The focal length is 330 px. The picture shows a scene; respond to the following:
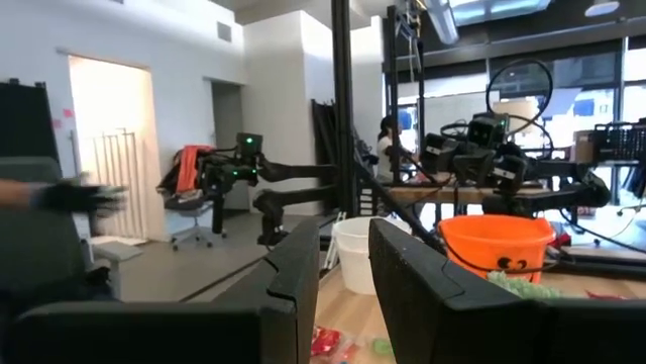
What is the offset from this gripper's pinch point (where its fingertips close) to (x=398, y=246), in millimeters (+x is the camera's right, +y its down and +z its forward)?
(9, -2, -25)

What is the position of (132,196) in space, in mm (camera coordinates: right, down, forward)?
(-2352, 200, 4091)

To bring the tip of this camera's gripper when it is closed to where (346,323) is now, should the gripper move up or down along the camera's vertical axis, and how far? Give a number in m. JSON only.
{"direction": "down", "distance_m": 0.203}

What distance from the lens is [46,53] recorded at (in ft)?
9.992

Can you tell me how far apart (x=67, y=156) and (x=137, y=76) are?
1.271 m

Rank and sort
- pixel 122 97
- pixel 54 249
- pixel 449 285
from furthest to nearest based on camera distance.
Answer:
pixel 122 97 → pixel 54 249 → pixel 449 285

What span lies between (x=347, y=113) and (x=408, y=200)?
120.4 centimetres

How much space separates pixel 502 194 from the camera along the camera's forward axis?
686 millimetres

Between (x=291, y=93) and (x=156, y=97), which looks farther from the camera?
(x=291, y=93)

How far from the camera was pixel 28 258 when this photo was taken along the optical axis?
4.230ft

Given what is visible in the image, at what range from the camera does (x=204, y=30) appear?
452.2cm

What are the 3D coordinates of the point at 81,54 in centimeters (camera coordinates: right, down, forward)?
(-241.6, -127.2, 328.4)

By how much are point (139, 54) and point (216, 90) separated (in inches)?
47.80

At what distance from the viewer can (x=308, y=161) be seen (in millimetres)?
4882

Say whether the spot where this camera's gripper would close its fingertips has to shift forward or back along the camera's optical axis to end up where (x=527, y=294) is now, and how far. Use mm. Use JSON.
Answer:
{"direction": "forward", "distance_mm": 179}

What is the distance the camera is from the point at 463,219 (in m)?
0.595

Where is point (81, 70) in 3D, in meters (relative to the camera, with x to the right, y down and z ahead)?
(-2.627, -1.206, 3.572)

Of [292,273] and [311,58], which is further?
[311,58]

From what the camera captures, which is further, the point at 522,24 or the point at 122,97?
the point at 522,24

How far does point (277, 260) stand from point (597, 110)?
17.364 ft

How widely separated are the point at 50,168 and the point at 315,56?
4205 mm

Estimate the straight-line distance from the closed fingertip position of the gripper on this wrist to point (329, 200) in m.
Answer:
0.836

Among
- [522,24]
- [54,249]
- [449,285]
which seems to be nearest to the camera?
[449,285]

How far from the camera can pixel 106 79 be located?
377.5cm

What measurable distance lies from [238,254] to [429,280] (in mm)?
3789

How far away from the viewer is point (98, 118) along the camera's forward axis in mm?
3764

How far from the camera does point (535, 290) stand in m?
0.293
